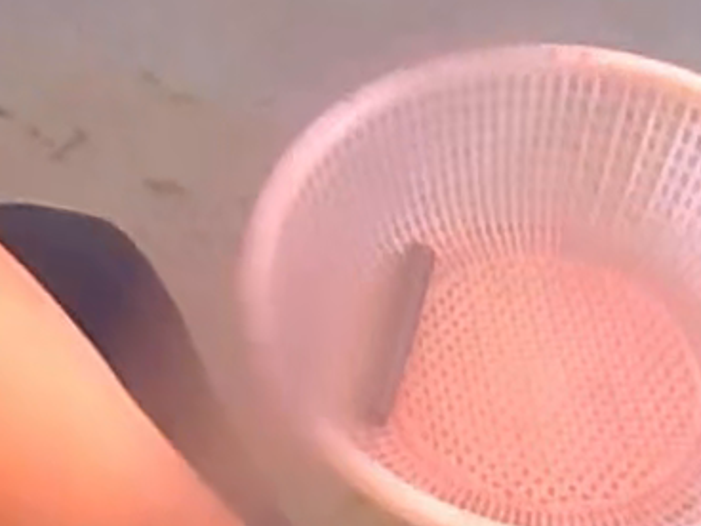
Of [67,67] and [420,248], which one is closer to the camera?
[420,248]

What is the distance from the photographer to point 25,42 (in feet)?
3.87

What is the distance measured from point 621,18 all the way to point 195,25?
0.38 metres

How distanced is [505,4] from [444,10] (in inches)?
2.13

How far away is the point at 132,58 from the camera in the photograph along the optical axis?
3.860ft

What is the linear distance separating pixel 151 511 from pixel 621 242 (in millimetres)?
735

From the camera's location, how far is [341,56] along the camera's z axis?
3.814 feet

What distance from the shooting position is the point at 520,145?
991 mm

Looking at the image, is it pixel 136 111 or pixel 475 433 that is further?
pixel 136 111

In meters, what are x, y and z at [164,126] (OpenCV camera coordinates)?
(-0.158, -0.116, 1.146)

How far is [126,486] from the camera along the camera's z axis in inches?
11.96

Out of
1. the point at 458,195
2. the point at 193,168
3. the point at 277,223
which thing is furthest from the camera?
the point at 193,168

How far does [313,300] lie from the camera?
36.12 inches

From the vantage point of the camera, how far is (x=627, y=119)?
97.9cm

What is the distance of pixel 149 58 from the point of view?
3.842ft

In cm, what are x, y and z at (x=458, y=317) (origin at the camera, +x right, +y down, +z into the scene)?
(7.8, 3.9, 97.4)

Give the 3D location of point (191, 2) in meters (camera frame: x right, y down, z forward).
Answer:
(-0.144, -0.235, 1.223)

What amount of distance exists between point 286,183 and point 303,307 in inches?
3.34

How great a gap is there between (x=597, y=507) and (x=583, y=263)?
0.640 feet

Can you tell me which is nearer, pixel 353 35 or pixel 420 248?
pixel 420 248

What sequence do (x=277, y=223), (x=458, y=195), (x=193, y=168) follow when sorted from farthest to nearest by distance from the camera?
(x=193, y=168)
(x=458, y=195)
(x=277, y=223)

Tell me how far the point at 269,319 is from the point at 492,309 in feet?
0.61

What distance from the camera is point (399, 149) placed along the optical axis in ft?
3.24
